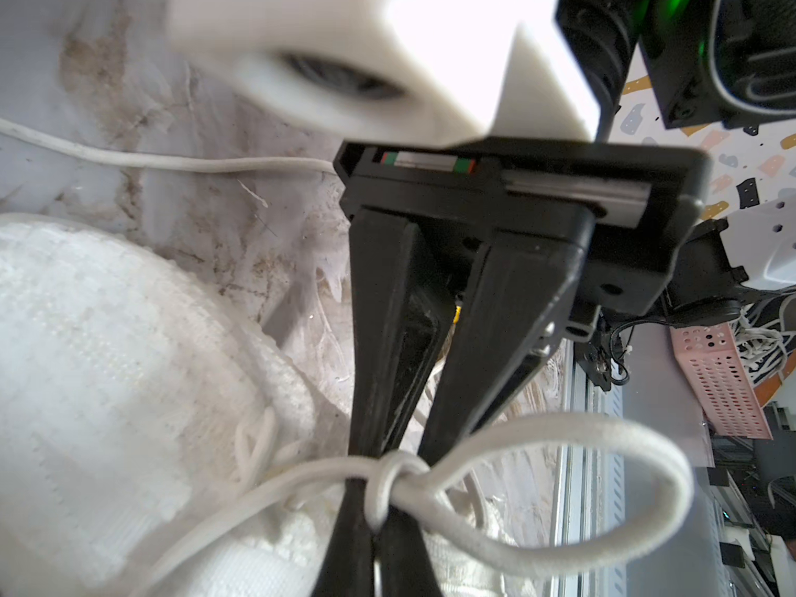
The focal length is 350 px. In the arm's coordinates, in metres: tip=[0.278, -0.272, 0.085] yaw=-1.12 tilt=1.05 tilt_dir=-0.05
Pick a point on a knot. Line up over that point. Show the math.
Knot: at (388, 469)
Spot straight below the gripper: (376, 495)
Offset right in the picture ≈ -0.009 m (measured parallel to the ground, though from here the point appears right of the landing spot)
Offset up in the picture ≈ 0.007 m
Picture right, in the arm's axes = (cos(yaw), sin(yaw)) = (cos(-1.12), sin(-1.12)) = (0.436, -0.900)
Picture up, in the arm's axes = (-sin(yaw), cos(yaw)) = (0.900, 0.436)
Move = offset right × picture right + offset up × picture up = -0.009 × (0.436, -0.900) + 0.007 × (0.900, 0.436) = (0.002, 0.011) m
New position = tip + move = (0.278, -0.272) + (0.002, 0.011) = (0.280, -0.261) m
Distance to move = √(0.002² + 0.011²) = 0.011 m
Lined up before the move (within 0.02 m)? 0.011 < 0.02, so yes
